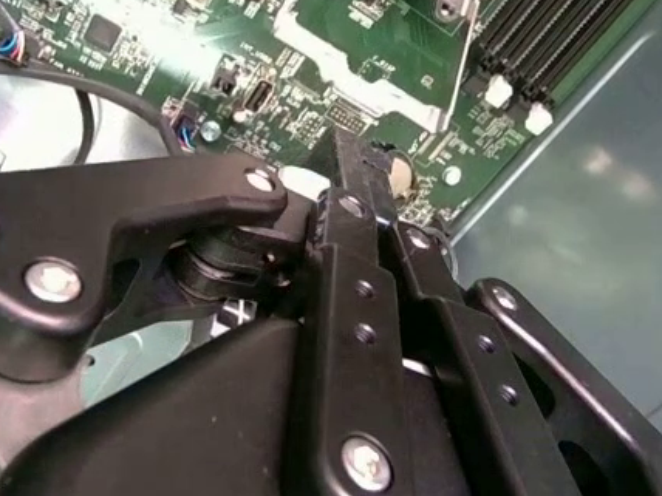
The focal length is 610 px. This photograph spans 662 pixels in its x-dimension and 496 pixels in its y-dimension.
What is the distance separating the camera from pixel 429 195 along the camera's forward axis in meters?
0.26

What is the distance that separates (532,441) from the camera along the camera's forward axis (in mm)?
83

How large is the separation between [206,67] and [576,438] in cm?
17.5

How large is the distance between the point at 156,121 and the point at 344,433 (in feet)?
0.58

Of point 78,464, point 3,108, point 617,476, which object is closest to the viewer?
point 78,464

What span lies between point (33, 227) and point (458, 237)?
21.5 cm

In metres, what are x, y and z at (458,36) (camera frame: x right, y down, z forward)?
(0.047, -0.078, 0.223)

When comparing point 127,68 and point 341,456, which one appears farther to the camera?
point 127,68

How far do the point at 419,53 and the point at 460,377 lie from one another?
0.16 meters

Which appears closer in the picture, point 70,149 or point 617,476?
point 617,476

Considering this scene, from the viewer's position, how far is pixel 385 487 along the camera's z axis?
2.53 inches

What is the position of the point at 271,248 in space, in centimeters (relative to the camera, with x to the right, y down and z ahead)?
(-1.1, 0.0, 11.4)

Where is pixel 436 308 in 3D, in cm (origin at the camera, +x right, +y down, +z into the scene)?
(1.8, 1.0, 10.5)

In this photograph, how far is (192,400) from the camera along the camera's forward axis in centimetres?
6.9

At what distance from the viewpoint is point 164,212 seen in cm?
9.3

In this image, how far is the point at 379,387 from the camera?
0.08m

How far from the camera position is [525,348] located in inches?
4.51

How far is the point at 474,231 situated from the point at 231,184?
0.17 meters

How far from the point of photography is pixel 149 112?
0.22m

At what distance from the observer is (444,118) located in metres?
0.18

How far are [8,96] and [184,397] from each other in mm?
216

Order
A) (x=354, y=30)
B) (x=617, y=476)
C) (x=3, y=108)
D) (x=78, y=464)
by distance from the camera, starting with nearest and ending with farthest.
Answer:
1. (x=78, y=464)
2. (x=617, y=476)
3. (x=354, y=30)
4. (x=3, y=108)
